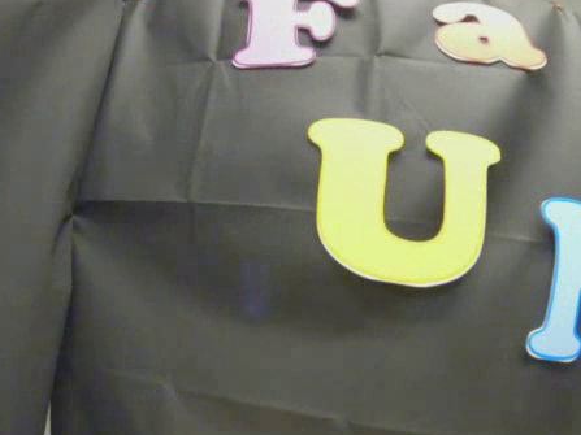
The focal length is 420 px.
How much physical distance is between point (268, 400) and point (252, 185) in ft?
1.57

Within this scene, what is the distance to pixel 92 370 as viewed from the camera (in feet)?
2.56

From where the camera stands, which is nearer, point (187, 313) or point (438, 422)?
point (438, 422)

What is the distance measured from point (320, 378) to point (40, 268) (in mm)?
625

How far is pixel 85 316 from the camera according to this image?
2.681 feet

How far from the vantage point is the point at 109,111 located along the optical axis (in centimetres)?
94.9

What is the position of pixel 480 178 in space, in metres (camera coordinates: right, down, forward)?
(0.363, -0.104, 0.733)

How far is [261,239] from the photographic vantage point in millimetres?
788

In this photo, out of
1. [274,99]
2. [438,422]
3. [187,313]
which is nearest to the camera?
[438,422]

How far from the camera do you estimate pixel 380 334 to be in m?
0.70

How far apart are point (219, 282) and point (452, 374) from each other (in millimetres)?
486

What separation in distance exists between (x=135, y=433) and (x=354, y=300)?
567 millimetres

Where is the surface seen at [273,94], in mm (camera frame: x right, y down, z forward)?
(-22, -312, 887)

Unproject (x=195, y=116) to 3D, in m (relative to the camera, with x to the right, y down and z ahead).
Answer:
(-0.200, -0.271, 0.914)

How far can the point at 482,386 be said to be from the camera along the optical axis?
2.093 ft

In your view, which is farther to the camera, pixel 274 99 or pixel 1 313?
pixel 274 99

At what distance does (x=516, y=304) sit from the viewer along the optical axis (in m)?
0.66

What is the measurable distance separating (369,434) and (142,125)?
0.90m

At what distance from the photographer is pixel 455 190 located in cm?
73.8

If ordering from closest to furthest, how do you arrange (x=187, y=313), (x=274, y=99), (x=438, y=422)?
1. (x=438, y=422)
2. (x=187, y=313)
3. (x=274, y=99)

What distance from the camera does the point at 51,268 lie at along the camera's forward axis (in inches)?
30.52

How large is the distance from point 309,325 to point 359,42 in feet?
2.35

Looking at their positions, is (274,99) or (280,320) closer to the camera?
(280,320)
